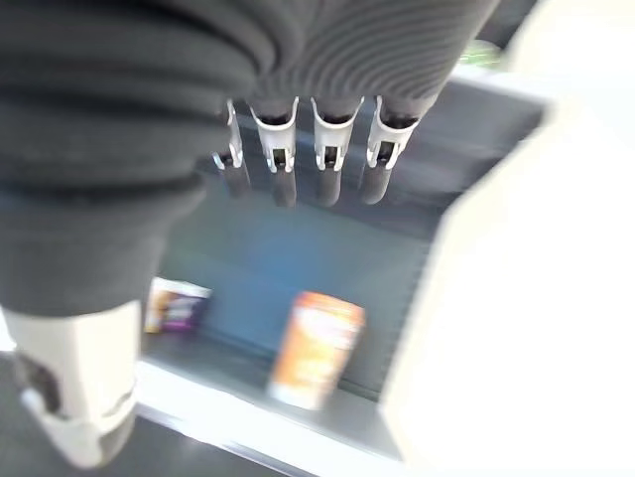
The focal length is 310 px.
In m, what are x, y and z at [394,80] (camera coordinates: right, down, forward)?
(0.022, -0.042, 0.075)

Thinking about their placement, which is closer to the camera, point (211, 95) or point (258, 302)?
point (211, 95)

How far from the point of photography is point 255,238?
0.598m

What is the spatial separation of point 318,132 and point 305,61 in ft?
0.266

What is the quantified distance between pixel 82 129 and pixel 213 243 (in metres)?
0.578

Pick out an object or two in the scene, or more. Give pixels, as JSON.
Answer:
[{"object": "dark-labelled container", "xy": [177, 305]}]

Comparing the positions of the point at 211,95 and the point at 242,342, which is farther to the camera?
the point at 242,342

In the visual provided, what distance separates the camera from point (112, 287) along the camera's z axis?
5.9 centimetres

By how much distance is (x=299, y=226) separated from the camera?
1.911ft

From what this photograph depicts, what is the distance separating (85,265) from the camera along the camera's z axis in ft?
0.177

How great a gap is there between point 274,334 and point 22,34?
0.558 meters

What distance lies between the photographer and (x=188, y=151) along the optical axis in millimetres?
57

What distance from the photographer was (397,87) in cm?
7.8

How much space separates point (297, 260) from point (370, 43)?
1.702 ft

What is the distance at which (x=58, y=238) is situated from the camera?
50mm

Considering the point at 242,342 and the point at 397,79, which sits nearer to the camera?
the point at 397,79

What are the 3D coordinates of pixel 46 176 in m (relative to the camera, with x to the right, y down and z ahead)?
(-0.038, -0.012, 0.047)

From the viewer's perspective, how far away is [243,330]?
578mm
